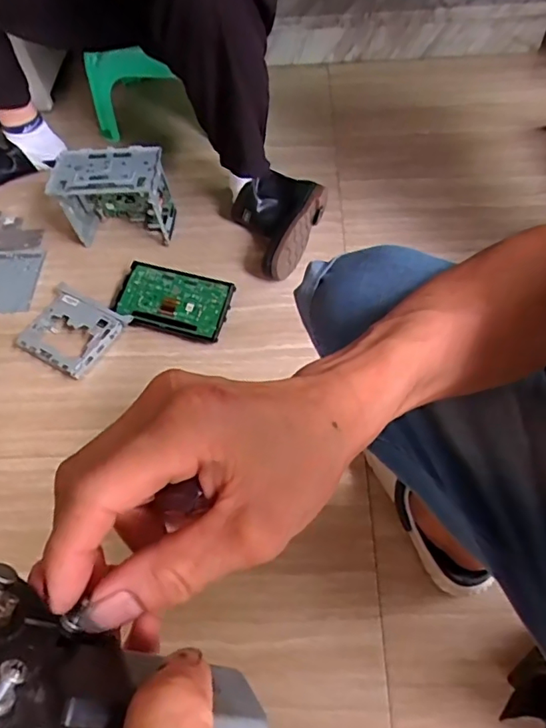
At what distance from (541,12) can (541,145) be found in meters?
0.38

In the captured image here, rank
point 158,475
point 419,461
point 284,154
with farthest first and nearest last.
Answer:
point 284,154 → point 419,461 → point 158,475

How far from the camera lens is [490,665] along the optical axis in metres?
0.66

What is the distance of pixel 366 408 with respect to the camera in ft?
0.81

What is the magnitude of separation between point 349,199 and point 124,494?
1005 mm

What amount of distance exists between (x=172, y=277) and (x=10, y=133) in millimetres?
478

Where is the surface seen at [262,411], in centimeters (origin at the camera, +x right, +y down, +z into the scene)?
(-0.4, 1.9, 20.8)

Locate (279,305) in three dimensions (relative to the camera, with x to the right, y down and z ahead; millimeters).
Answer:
(13, -106, 969)

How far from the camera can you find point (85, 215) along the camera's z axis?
3.388 ft

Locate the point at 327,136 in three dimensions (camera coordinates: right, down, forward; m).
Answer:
(0.122, -0.505, 1.176)

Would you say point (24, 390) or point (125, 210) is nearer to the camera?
point (24, 390)

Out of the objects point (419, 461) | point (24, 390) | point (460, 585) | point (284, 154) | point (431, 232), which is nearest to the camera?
point (419, 461)

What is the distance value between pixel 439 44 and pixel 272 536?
137.2cm

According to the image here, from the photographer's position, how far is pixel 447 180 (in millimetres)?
1111

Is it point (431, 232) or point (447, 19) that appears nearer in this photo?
point (431, 232)

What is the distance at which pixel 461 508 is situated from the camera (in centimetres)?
40.1

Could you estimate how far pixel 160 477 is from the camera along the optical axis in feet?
0.60

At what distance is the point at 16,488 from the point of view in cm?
81.3

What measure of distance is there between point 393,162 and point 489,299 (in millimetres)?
930

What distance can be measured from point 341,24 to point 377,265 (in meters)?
0.98

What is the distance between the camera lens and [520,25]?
1.24 metres

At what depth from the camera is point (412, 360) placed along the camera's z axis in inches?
10.32

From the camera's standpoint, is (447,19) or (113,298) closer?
(113,298)
